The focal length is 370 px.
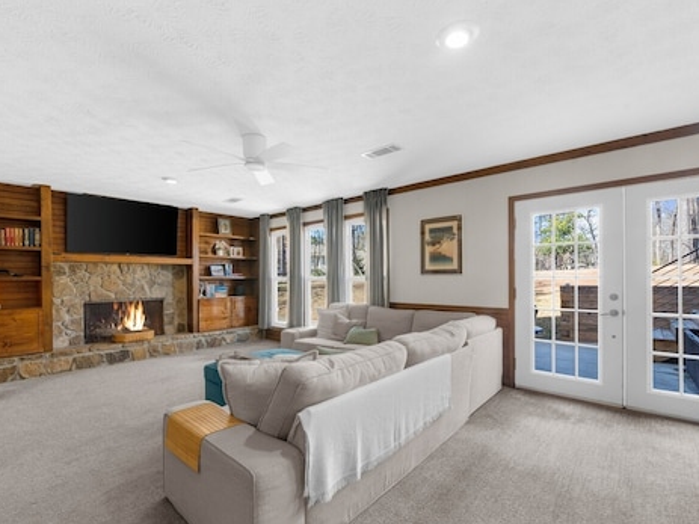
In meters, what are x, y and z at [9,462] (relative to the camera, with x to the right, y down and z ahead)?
(-2.39, 1.43, 2.56)

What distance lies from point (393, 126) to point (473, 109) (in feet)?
2.24

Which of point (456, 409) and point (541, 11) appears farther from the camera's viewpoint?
point (456, 409)

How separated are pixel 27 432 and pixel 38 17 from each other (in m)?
3.13

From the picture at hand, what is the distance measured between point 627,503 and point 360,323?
11.9ft

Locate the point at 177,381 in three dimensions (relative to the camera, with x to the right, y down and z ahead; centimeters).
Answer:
(-217, 152, 461)

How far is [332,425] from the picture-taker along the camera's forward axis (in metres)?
1.71

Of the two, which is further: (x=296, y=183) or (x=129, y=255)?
(x=129, y=255)

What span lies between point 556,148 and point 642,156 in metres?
0.74

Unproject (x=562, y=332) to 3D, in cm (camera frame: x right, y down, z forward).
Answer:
(229, 77, 388)

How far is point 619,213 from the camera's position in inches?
140

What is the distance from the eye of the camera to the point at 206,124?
320cm

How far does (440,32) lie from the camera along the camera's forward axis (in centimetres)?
202

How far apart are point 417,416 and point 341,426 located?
80 cm

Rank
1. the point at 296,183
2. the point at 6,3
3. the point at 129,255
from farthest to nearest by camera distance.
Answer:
1. the point at 129,255
2. the point at 296,183
3. the point at 6,3

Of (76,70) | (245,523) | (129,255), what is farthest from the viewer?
(129,255)

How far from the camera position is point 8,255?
17.5ft

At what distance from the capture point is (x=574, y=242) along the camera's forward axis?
12.5ft

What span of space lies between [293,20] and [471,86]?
1.31 meters

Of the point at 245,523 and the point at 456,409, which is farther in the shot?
the point at 456,409

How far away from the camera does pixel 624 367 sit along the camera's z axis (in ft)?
11.3

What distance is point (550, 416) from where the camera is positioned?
333 cm

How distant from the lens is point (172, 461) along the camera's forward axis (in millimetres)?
1963
